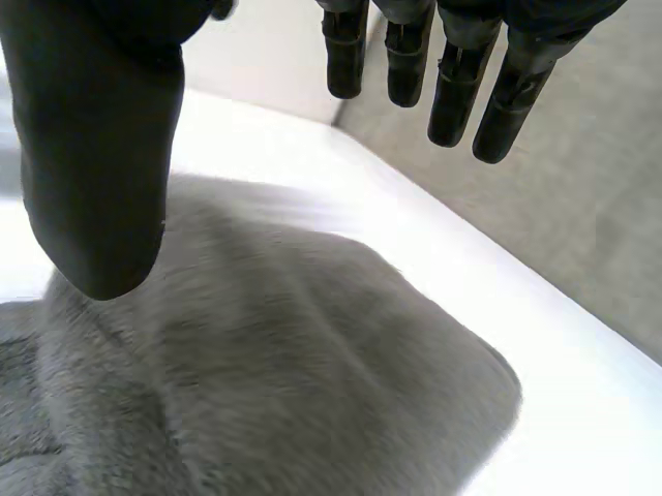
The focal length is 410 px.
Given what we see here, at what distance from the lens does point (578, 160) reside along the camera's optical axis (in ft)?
1.951

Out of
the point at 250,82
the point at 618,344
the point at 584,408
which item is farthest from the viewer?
the point at 250,82

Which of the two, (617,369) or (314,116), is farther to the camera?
(314,116)

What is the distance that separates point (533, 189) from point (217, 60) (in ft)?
1.873

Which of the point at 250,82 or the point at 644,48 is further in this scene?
the point at 250,82

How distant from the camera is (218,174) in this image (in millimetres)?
452

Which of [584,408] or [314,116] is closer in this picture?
[584,408]

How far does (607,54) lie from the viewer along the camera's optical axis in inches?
22.32

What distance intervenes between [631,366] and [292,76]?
729 mm

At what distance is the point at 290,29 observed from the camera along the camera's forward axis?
2.465 ft

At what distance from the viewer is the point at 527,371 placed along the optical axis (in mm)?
372

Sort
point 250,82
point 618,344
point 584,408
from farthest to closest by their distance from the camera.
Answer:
point 250,82
point 618,344
point 584,408

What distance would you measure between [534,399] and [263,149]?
0.450 meters

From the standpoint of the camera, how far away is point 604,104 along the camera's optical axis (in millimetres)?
570

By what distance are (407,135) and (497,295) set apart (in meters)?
0.431

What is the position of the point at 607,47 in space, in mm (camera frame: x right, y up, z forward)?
(394, 278, 567)

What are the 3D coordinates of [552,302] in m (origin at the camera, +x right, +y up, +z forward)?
(0.309, -0.079, 0.554)

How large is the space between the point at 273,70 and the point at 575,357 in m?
0.684

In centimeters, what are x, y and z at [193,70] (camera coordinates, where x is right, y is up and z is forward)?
(-22.8, 29.7, 69.2)

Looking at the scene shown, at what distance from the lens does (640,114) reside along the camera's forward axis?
0.540 m

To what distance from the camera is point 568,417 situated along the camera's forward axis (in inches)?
13.30

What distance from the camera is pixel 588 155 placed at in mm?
586

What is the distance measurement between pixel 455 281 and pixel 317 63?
0.570 metres
